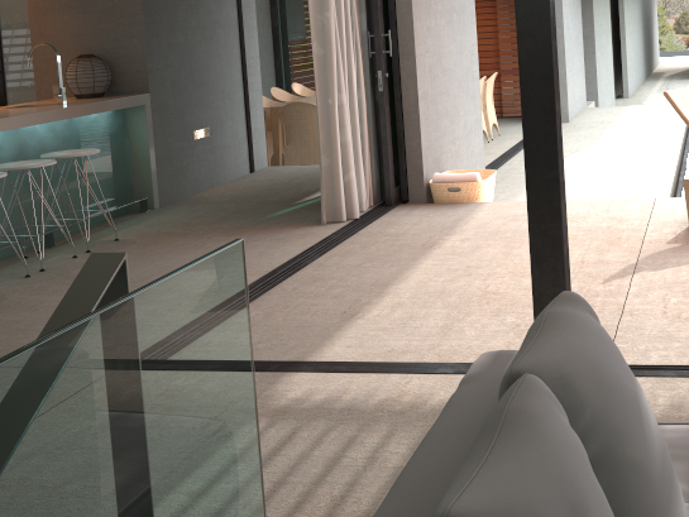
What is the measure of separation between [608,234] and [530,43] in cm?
307

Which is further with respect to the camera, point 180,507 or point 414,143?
point 414,143

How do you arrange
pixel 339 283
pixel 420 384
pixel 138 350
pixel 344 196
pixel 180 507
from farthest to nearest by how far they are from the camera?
pixel 344 196
pixel 339 283
pixel 420 384
pixel 180 507
pixel 138 350

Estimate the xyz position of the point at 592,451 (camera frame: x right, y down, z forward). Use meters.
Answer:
(0.35, 0.27, 1.60)

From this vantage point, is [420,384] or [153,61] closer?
[420,384]

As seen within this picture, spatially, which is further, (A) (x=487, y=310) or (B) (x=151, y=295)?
(A) (x=487, y=310)

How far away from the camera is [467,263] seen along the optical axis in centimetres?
622

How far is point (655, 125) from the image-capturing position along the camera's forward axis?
14.7 m

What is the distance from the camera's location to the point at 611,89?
22.2 metres

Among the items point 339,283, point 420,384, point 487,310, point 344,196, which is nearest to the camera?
point 420,384

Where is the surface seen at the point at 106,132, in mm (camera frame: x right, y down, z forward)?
(-1774, -954, 8515)

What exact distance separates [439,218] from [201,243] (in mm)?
1593

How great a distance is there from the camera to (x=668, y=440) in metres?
2.48

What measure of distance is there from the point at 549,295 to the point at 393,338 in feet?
3.63

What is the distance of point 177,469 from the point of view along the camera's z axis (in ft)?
6.06

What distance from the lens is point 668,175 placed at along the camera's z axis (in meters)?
10.5

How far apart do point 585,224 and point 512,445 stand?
5875 mm

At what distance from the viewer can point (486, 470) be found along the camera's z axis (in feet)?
4.05

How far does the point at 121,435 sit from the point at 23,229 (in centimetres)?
584

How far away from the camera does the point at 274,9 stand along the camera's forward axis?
700 inches

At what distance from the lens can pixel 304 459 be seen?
365 centimetres

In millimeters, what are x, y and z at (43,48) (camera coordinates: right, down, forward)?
(-2384, -1670, 8978)

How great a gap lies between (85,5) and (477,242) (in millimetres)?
3956
